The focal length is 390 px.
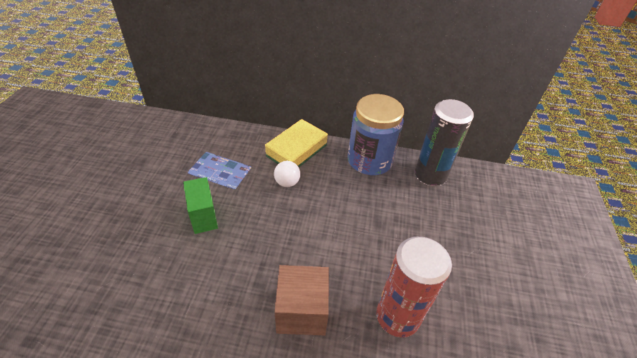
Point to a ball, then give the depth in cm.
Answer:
(286, 173), 58.0 cm

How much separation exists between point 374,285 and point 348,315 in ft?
0.172

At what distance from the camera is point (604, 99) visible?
7.294 feet

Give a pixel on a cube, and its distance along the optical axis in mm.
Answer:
(302, 300), 421 mm

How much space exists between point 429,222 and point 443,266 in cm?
21.0

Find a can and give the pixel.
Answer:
[443, 141]

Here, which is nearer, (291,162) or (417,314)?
(417,314)

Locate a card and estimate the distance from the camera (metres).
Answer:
(220, 170), 0.625 metres

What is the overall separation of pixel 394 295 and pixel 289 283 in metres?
0.115

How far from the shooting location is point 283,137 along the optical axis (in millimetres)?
647

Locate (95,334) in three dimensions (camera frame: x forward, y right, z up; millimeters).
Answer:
(442, -252, -175)

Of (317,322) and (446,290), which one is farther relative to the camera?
(446,290)

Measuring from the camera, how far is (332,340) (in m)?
0.450

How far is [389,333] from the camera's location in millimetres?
452

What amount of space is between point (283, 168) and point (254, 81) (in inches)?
21.80

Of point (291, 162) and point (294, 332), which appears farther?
point (291, 162)

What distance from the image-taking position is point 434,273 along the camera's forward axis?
363 mm

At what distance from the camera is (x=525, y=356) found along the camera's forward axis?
448 millimetres

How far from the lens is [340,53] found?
0.955 meters

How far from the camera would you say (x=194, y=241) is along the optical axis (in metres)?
0.533

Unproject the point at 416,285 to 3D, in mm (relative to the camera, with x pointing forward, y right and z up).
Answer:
(365, 91, -99)
